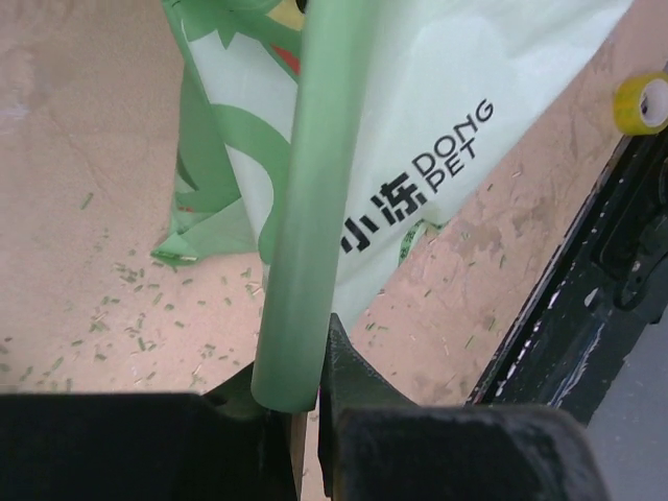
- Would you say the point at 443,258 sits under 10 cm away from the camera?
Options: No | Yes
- No
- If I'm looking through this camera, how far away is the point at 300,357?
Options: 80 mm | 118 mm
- 80 mm
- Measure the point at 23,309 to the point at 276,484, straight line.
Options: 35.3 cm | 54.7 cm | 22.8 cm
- 22.8 cm
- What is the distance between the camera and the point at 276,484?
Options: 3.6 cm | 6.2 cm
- 6.2 cm
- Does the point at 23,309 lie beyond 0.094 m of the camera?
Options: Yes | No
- Yes
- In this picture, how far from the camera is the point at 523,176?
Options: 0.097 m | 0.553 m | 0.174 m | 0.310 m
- 0.310 m
